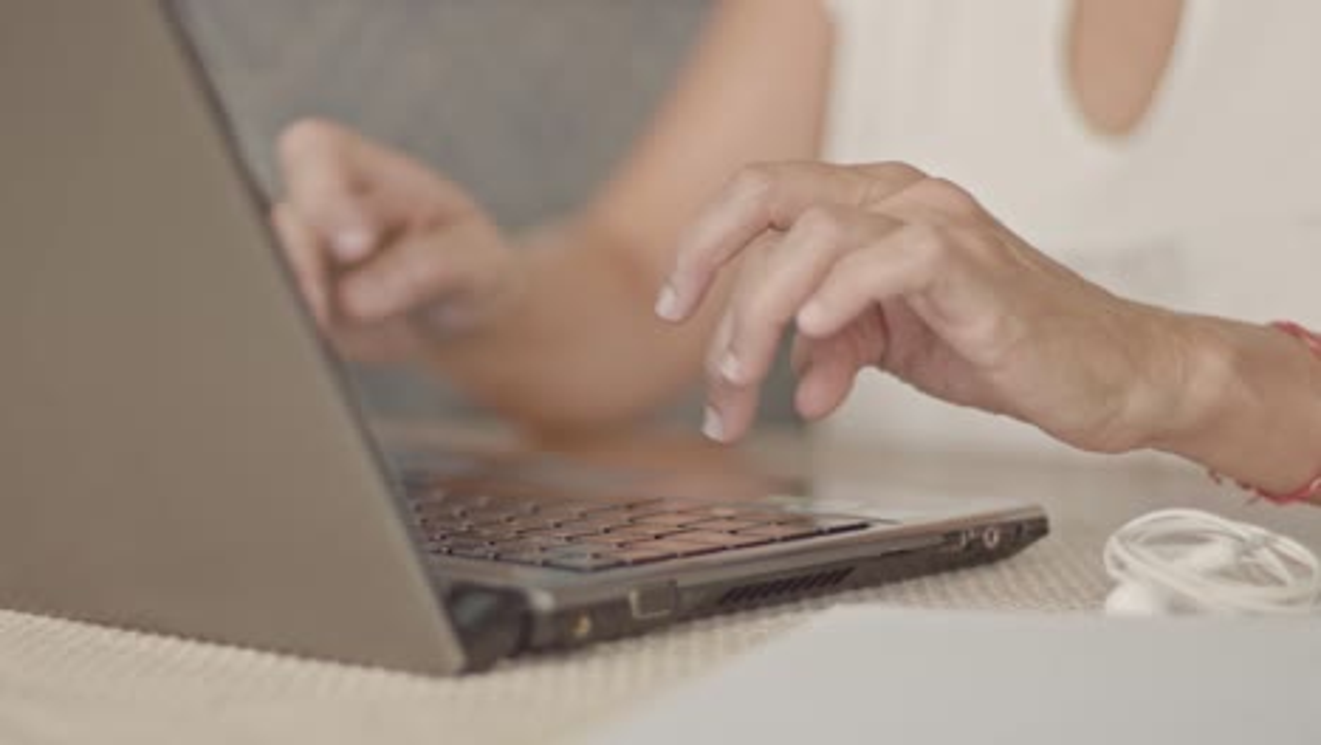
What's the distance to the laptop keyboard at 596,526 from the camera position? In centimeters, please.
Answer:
91.6
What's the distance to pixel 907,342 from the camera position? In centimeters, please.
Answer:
100.6
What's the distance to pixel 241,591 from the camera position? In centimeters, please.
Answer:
80.0
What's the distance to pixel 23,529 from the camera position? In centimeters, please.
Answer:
84.3
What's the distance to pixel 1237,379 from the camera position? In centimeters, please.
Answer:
98.4
